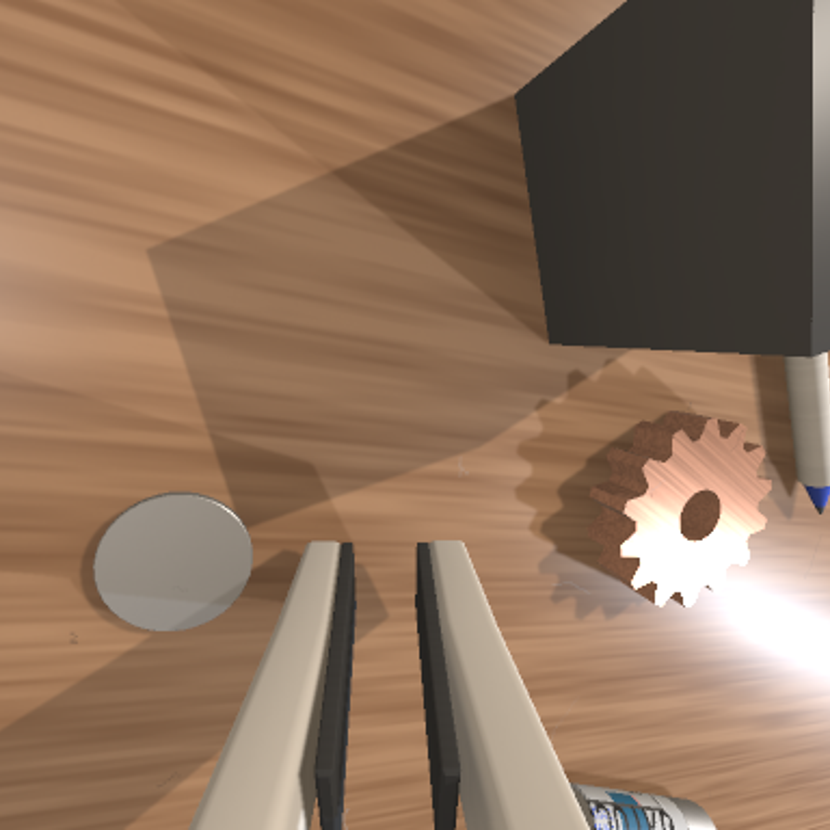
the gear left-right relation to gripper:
right
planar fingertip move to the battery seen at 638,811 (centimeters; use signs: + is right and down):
[6.7, 7.9]
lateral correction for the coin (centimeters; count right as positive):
-3.7
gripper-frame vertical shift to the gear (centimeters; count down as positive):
-0.6
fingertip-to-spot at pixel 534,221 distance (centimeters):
7.6
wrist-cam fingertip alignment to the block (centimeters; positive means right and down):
[4.3, -6.9]
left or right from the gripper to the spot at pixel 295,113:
left
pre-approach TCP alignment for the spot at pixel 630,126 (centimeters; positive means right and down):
[3.6, -7.6]
